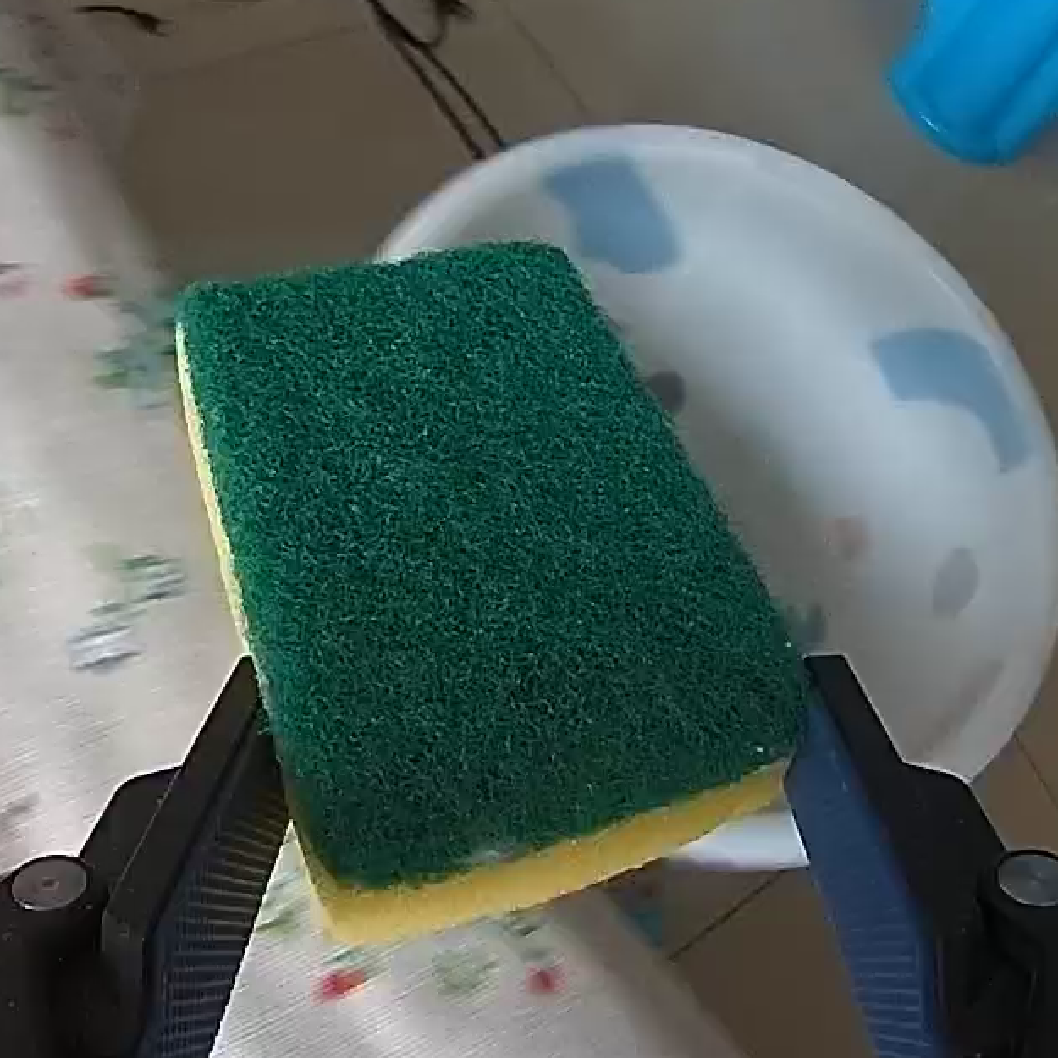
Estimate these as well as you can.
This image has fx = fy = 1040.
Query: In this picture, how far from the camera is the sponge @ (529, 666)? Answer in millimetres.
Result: 109 mm
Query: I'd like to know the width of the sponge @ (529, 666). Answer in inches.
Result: 2.3 in
